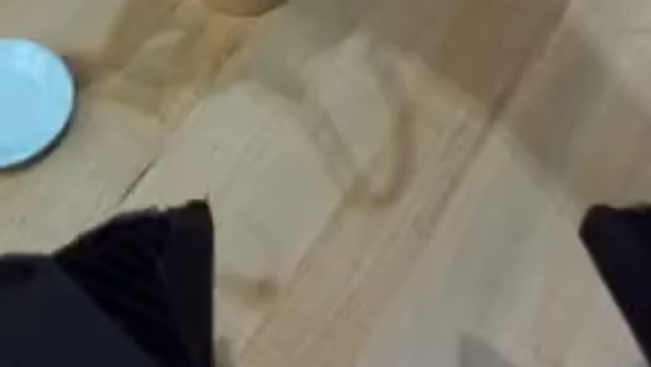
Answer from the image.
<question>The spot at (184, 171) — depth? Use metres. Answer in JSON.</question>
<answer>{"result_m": 0.404}</answer>
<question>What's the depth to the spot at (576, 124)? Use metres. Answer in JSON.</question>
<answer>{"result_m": 0.434}</answer>
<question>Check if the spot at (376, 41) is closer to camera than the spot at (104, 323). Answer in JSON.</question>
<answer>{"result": false}</answer>
